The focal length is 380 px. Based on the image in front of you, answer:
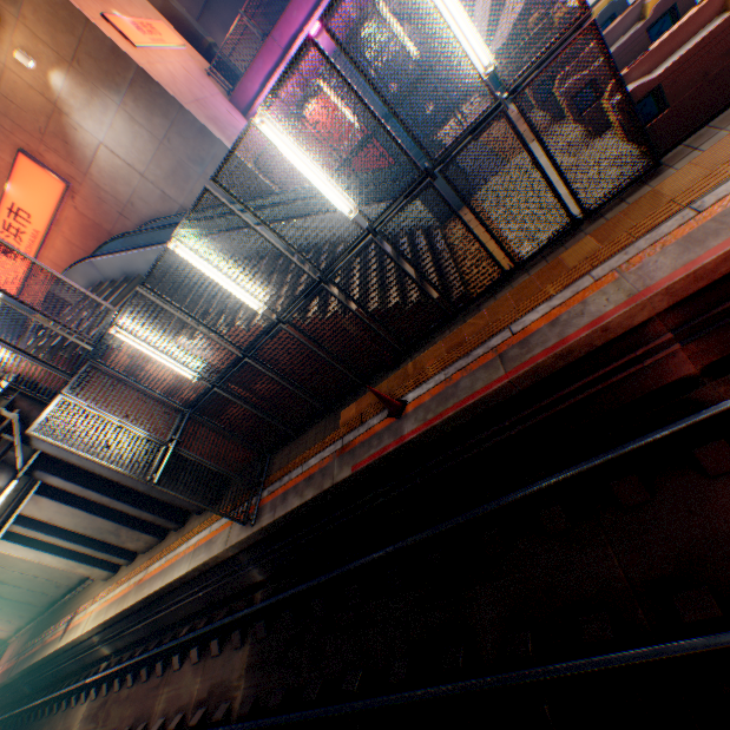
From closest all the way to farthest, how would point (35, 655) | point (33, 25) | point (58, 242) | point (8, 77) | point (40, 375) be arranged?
point (40, 375) < point (33, 25) < point (8, 77) < point (58, 242) < point (35, 655)

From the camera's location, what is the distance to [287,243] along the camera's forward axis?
663 centimetres

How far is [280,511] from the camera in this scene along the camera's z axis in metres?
8.50

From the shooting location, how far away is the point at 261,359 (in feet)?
28.3

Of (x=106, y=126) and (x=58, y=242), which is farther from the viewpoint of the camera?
(x=58, y=242)

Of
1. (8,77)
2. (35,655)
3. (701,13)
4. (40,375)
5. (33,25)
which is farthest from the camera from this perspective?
(35,655)

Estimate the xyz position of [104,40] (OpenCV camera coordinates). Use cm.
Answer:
(-793, -986, 1146)

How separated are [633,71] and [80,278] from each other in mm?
14239

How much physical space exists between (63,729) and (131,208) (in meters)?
19.3

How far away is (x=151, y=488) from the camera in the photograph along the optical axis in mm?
11009

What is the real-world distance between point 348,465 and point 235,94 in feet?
54.0

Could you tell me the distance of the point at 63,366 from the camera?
28.7 ft

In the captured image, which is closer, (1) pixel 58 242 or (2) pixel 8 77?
(2) pixel 8 77

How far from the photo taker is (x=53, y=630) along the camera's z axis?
17.1 m

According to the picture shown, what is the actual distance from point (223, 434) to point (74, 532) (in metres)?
8.22

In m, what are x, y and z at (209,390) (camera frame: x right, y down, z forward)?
(-3.75, 0.62, 9.04)

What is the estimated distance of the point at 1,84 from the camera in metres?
12.1

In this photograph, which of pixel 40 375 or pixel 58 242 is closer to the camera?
pixel 40 375

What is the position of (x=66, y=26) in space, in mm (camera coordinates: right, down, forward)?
(-8921, -10110, 11250)

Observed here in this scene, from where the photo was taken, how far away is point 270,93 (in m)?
5.27

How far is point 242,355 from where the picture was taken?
8.24 m

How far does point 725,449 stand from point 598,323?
6.50 feet

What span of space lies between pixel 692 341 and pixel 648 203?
2214 millimetres
